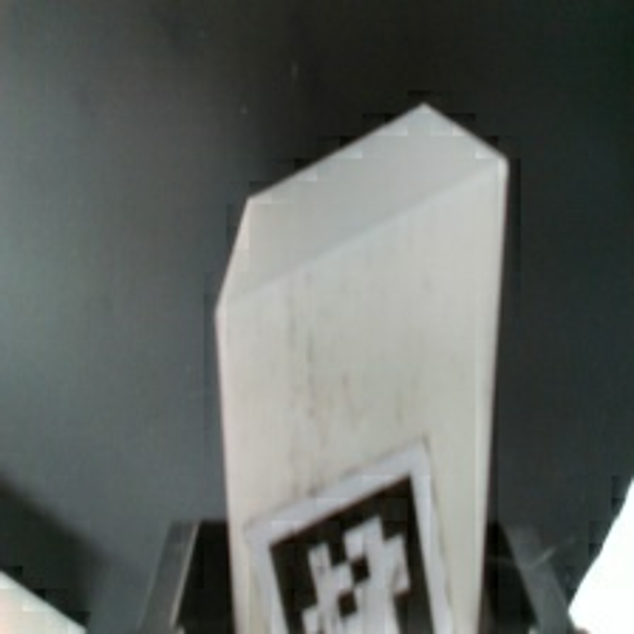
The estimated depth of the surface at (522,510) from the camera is 14.8 cm.
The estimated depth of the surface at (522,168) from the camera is 12.7 cm.
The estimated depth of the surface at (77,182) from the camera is 12.4 cm.
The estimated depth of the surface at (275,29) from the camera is 11.8 cm.
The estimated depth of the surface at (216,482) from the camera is 14.3 cm.
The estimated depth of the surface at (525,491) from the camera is 14.6 cm.
